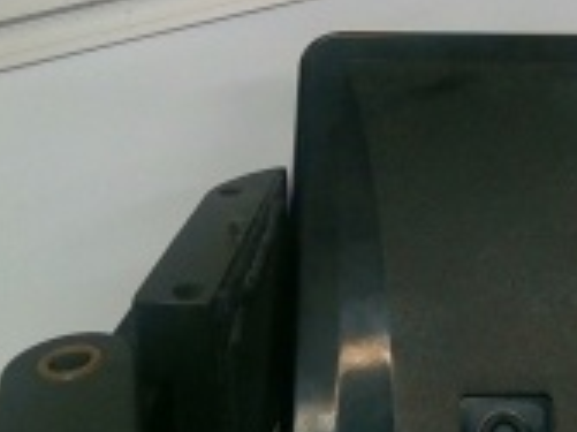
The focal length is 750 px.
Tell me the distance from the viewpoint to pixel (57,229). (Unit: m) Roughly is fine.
0.13 meters

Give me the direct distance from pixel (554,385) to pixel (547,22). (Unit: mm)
92 millimeters

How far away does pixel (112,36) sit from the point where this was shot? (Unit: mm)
152 millimeters

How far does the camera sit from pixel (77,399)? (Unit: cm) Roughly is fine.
6 centimeters

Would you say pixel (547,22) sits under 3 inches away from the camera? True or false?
False

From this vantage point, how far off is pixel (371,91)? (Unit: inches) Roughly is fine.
4 inches

